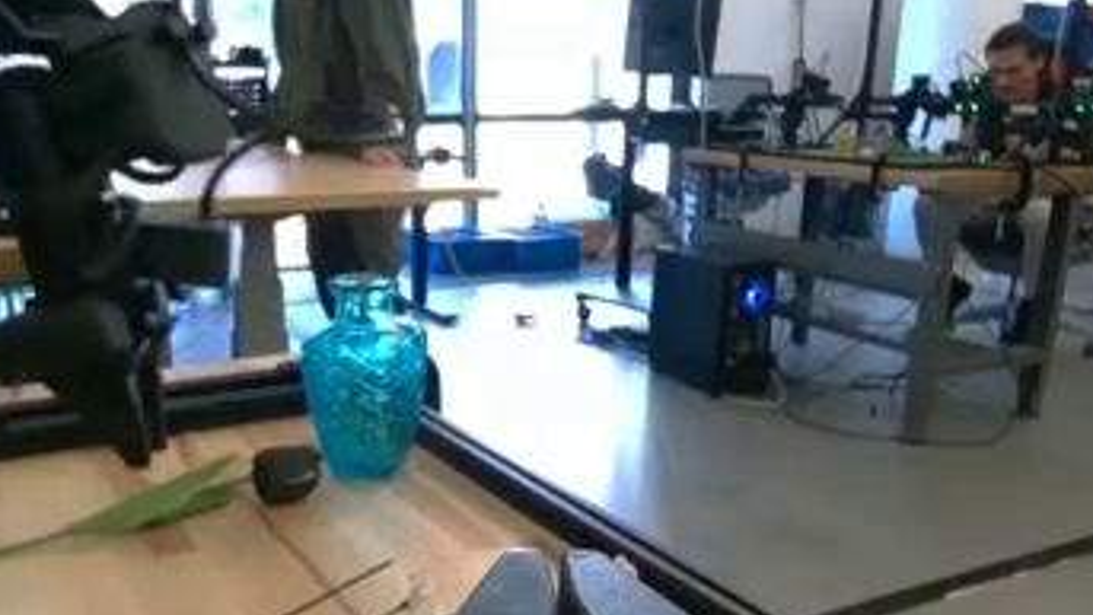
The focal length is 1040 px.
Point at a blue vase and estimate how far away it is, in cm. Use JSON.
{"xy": [364, 358], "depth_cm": 63.9}
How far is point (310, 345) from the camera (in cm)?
65.9
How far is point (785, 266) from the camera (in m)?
3.60
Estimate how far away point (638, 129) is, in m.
4.28
